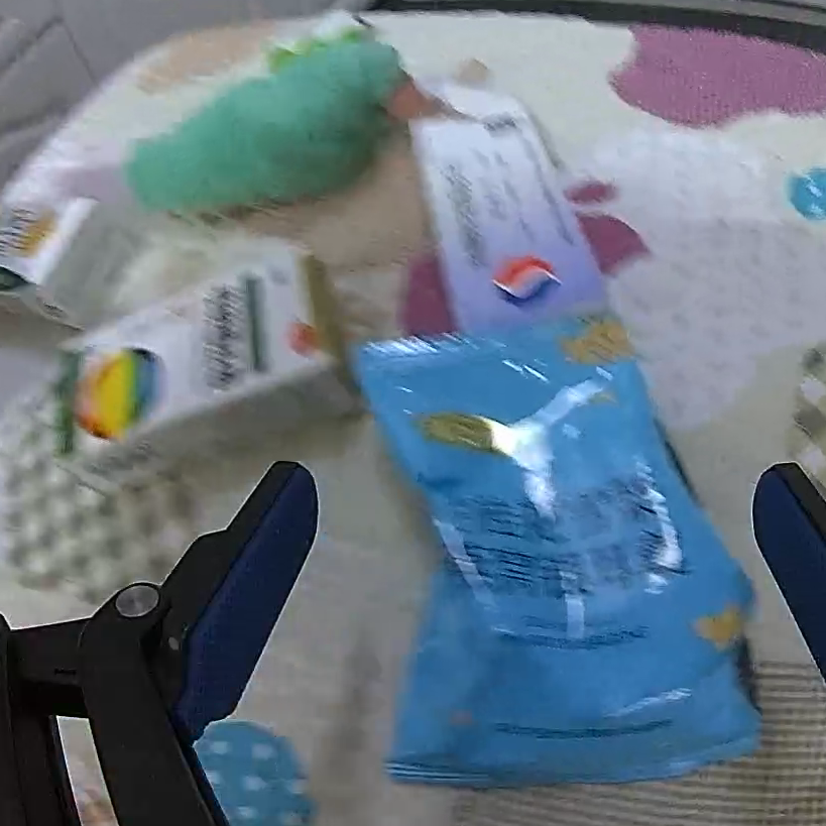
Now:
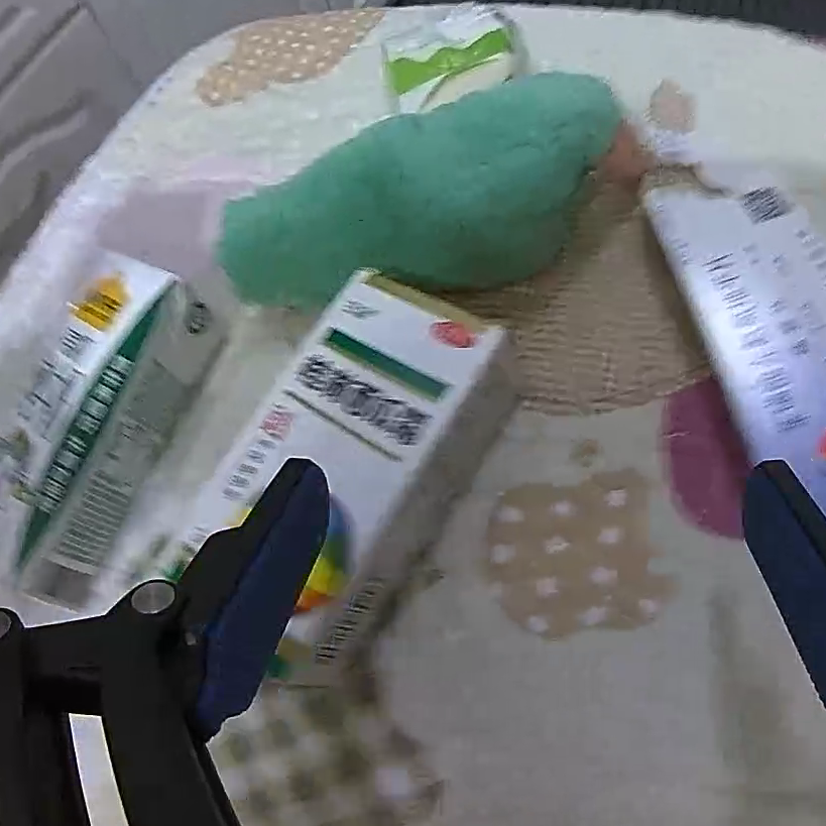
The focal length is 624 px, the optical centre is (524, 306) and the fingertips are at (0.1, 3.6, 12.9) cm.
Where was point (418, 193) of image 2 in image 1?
[251, 124]
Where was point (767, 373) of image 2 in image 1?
[470, 234]
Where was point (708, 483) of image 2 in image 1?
[427, 317]
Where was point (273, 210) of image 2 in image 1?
[163, 143]
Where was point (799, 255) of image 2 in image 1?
[519, 156]
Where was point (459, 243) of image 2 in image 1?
[277, 158]
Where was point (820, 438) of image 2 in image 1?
[495, 271]
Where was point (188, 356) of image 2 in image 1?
[102, 257]
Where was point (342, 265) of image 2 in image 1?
[205, 183]
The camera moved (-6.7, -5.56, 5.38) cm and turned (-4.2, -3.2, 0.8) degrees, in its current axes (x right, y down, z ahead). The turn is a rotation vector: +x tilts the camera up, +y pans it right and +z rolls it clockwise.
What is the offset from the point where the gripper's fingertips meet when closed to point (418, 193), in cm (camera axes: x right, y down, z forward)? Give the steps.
Same point in image 1: (251, 124)
Lens distortion: too large to triangulate
Depth by eye: about 16.3 cm
Right of the camera = (x - centre x) * depth / focal length = (418 - 524) * 16.3 / 624 = -2.8 cm
Down from the camera = (y - centre y) * depth / focal length = (193 - 306) * 16.3 / 624 = -3.0 cm
Offset = (right, down, depth) - fingertips = (-2.8, -3.0, 16.3) - (0.1, 3.6, 12.9) = (-2.9, -6.6, 3.4) cm
If I closed now, would that point be between the fingertips? no
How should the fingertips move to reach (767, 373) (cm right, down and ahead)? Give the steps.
Same point in image 1: (470, 234)
Lens distortion: small
With the camera's turn undone = (470, 234) rotated by (4.2, 3.2, -0.8) degrees = (503, 188)
Parallax in x = 503 - 767 = -264 px
Pixels from centre = 503 - 524 = -21 px
Depth = (focal length * move right - pixels from centre * move ahead) / parallax = (624 * (-6.7) - (-21) * 5.38) / (-264) = (-4180.8 - (-112.98)) / (-264) = -4067.82 / (-264) = 15.4 cm
Right of the camera: about 6.3 cm
Down from the camera: about 1.7 cm
Offset = (right, down, depth) - fingertips = (6.3, 1.7, 15.4) - (0.1, 3.6, 12.9) = (6.2, -1.9, 2.5) cm
If I closed now, would that point be between the fingertips? no
